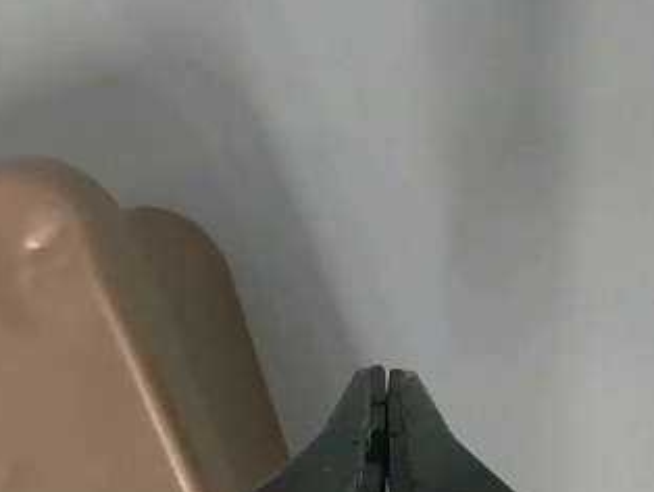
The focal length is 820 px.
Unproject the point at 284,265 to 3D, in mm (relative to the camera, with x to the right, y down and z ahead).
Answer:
(-10, 5, 208)

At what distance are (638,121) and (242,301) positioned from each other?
0.351 feet

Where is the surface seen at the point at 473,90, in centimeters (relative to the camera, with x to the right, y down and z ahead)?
(3.2, -3.4, 17.7)

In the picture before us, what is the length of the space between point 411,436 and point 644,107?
97 mm

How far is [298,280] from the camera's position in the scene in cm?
20.7

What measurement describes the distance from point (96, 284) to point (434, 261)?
3.16 inches

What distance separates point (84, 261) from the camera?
147 mm

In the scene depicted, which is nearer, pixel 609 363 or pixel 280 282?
pixel 609 363

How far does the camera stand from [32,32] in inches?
8.36

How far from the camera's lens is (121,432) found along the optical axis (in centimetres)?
15.8

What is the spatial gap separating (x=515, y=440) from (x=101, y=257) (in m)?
0.112

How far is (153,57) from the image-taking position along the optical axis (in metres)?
0.202

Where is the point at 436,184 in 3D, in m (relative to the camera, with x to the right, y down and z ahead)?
(0.025, -0.014, 0.187)

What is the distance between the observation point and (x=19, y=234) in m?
0.150

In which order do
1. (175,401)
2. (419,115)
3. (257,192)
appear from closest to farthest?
(175,401) → (419,115) → (257,192)

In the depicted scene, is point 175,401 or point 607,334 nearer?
point 175,401

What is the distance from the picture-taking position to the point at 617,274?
178 mm

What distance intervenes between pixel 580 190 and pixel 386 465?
9.8cm

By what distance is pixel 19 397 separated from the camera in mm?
163

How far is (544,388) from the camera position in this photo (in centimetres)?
19.3

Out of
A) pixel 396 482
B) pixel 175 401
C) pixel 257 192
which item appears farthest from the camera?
pixel 257 192

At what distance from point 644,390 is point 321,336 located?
81 mm
